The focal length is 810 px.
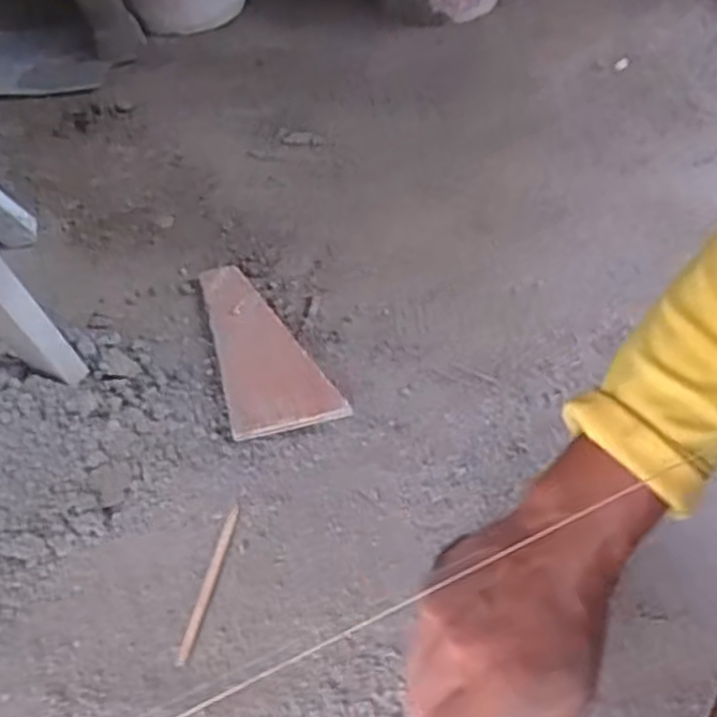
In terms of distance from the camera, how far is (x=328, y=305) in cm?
74.4

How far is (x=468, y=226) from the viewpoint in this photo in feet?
2.73

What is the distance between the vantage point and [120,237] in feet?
2.66

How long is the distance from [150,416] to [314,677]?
0.804 ft

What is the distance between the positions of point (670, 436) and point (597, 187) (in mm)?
526

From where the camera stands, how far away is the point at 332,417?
64.0cm

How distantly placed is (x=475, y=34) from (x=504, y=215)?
1.166 feet

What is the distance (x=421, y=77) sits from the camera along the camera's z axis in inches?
39.44

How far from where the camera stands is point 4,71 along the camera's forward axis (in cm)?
98.0

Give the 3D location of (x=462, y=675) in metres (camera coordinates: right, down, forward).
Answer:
(0.049, 0.152, 0.394)

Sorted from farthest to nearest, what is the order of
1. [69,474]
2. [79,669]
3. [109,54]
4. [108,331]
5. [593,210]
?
[109,54] > [593,210] > [108,331] > [69,474] > [79,669]

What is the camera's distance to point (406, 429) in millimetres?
659

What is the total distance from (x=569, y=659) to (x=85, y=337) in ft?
1.60

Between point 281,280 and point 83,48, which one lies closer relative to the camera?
point 281,280

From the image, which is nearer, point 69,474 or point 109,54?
point 69,474

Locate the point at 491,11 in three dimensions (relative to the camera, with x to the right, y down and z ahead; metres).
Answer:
(0.172, -0.456, 1.086)

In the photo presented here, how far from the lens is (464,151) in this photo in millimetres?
913

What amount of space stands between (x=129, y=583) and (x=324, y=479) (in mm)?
164

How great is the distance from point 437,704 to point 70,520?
1.003 feet

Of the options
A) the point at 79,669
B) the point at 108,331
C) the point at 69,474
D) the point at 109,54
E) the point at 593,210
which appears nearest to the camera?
the point at 79,669

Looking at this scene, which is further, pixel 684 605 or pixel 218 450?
pixel 218 450

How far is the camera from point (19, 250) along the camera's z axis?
0.79 meters

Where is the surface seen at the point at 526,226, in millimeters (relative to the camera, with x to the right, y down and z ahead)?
(167, -133, 835)
